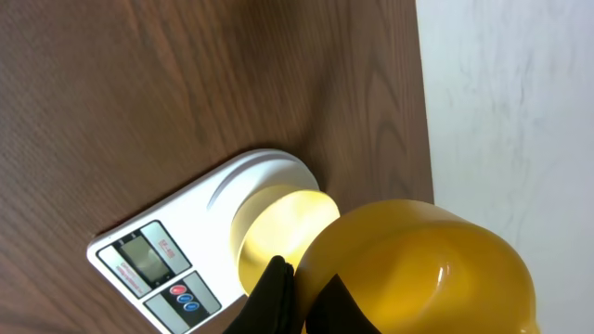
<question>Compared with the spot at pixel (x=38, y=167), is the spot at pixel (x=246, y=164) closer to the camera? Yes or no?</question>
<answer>no</answer>
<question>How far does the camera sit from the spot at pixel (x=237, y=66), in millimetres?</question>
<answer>286 mm</answer>
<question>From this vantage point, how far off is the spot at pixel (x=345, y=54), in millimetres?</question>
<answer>361 mm</answer>
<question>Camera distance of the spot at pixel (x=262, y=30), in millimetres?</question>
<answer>290 mm</answer>
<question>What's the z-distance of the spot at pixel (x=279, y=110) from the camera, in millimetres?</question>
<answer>330 mm</answer>
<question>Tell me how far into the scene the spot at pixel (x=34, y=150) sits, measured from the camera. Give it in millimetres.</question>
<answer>216 mm</answer>
